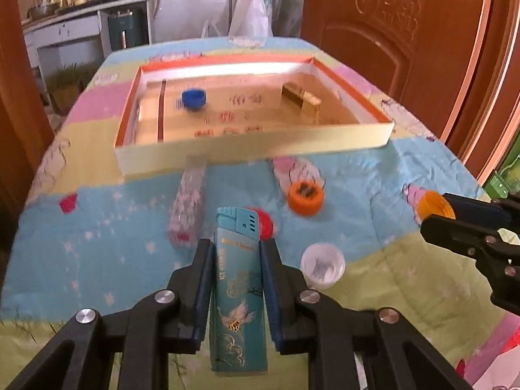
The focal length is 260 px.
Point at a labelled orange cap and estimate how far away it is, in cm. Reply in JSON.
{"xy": [305, 195], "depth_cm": 20.8}
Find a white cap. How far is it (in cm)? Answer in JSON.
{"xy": [322, 263], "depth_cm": 16.6}
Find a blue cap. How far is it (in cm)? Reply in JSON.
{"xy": [192, 97], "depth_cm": 31.3}
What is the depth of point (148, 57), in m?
0.510
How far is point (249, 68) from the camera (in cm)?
41.3
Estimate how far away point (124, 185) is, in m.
0.224
